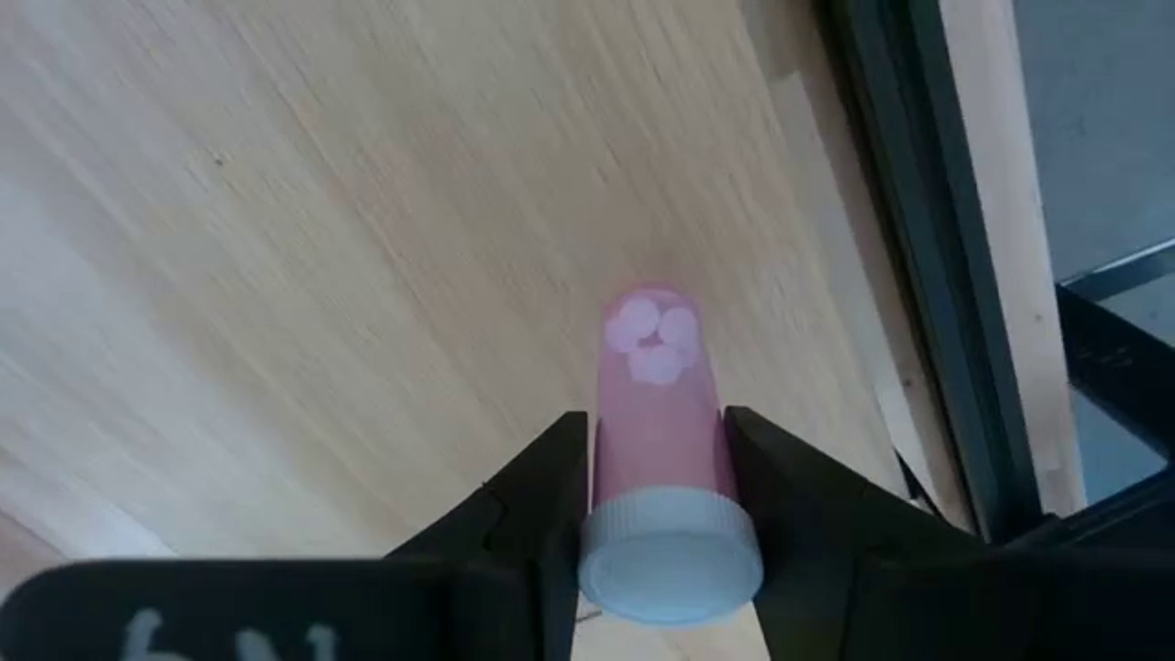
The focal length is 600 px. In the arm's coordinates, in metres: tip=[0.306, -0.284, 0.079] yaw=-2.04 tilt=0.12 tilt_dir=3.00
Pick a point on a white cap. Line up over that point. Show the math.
White cap: at (671, 549)
Going straight down, the gripper lands at: (648, 434)
Offset right in the image ~ -0.001 m
Offset up in the image ~ 0.007 m, after correcting for the viewing angle (in raw pixels, the point is below the landing spot)
Image right, in the arm's axes = (cos(yaw), sin(yaw)) = (cos(-2.04), sin(-2.04)) = (-0.452, -0.892)
Image up, in the arm's axes = (-sin(yaw), cos(yaw)) = (0.892, -0.452)
Move = offset right * image right + offset up * image up = -0.001 * (-0.452, -0.892) + 0.007 * (0.892, -0.452) = (0.007, -0.002) m
New position = tip + move = (0.306, -0.284) + (0.007, -0.002) = (0.313, -0.286) m
Distance to move = sqrt(0.007**2 + (-0.002)**2) = 0.007 m
Lined up to begin with (within 0.02 m)? 0.007 < 0.02, so yes
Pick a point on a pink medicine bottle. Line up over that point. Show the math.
Pink medicine bottle: at (654, 423)
Going straight down, the gripper lands at: (648, 434)
Offset right in the image ~ -0.001 m
Offset up in the image ~ 0.012 m
Image right, in the arm's axes = (cos(yaw), sin(yaw)) = (cos(-2.04), sin(-2.04)) = (-0.452, -0.892)
Image up, in the arm's axes = (-sin(yaw), cos(yaw)) = (0.892, -0.452)
Move = offset right * image right + offset up * image up = -0.001 * (-0.452, -0.892) + 0.012 * (0.892, -0.452) = (0.011, -0.005) m
New position = tip + move = (0.306, -0.284) + (0.011, -0.005) = (0.317, -0.289) m
Distance to move = sqrt(0.011**2 + (-0.005)**2) = 0.012 m
Lined up to begin with (within 0.02 m)? 0.012 < 0.02, so yes
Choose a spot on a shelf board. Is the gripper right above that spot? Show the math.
Shelf board: at (368, 276)
Going straight down, the gripper lands at: (648, 434)
Offset right in the image ~ -0.059 m
Offset up in the image ~ 0.018 m
Image right, in the arm's axes = (cos(yaw), sin(yaw)) = (cos(-2.04), sin(-2.04)) = (-0.452, -0.892)
Image up, in the arm's axes = (-sin(yaw), cos(yaw)) = (0.892, -0.452)
Move = offset right * image right + offset up * image up = -0.059 * (-0.452, -0.892) + 0.018 * (0.892, -0.452) = (0.043, 0.044) m
New position = tip + move = (0.306, -0.284) + (0.043, 0.044) = (0.349, -0.240) m
Distance to move = sqrt(0.043**2 + 0.044**2) = 0.062 m
Lined up (within 0.02 m)? 0.062 >= 0.02, so no
